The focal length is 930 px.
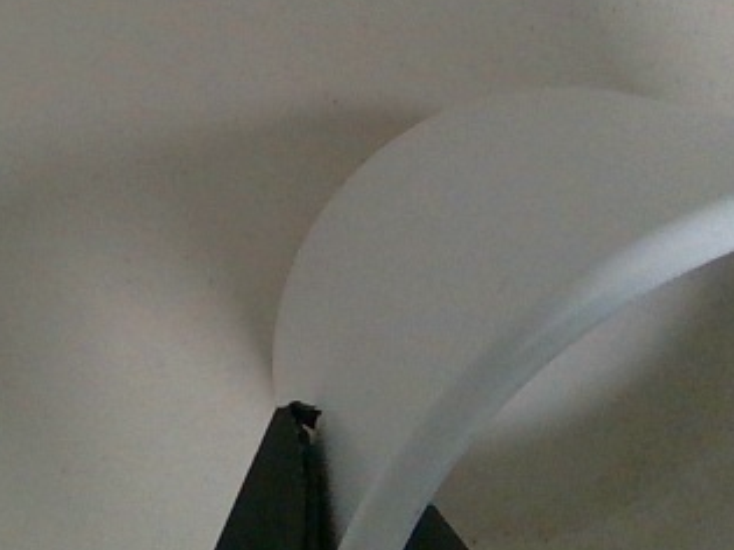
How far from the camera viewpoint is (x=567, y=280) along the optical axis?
0.070 m

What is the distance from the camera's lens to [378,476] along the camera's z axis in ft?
0.241

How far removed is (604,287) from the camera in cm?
6.9

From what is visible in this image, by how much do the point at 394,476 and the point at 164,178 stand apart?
0.309ft

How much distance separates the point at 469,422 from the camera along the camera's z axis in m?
0.072

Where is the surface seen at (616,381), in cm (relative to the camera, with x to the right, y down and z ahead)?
(4.3, 1.8, 17.5)

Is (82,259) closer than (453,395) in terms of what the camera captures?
No

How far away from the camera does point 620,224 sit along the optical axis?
7.4cm

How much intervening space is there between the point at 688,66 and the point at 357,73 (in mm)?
58

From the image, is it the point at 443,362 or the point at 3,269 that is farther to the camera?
the point at 3,269

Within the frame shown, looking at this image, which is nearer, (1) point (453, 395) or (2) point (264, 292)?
(1) point (453, 395)

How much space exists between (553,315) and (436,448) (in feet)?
0.043

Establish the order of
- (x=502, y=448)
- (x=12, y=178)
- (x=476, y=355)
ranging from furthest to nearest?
(x=502, y=448) > (x=12, y=178) > (x=476, y=355)

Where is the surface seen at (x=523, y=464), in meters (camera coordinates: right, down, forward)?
(0.027, 0.034, 0.176)

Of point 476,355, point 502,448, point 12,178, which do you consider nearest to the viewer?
point 476,355

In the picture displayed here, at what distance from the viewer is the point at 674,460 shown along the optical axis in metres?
0.175

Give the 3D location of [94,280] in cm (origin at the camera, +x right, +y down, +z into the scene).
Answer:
(-4.6, 0.1, 15.3)

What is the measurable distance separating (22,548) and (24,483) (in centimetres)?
1.1

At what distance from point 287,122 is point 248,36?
0.053ft

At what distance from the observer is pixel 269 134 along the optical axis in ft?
0.513

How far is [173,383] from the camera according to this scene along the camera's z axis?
0.158 m

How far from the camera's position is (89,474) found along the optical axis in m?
0.157
